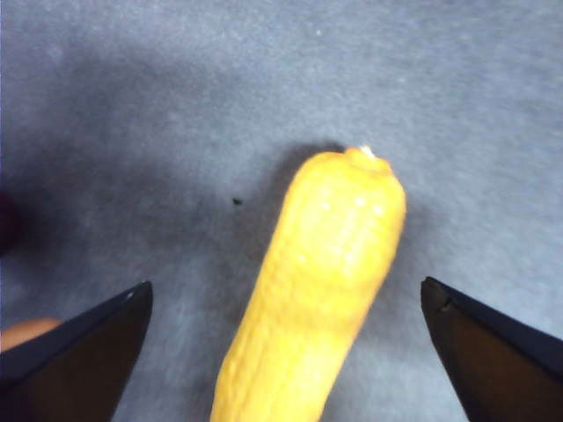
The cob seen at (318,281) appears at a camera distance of 125 mm.
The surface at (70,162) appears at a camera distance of 179 mm.
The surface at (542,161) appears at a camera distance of 155 mm.
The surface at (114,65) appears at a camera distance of 177 mm.
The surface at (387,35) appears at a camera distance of 162 mm.
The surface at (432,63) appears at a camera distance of 160 mm.
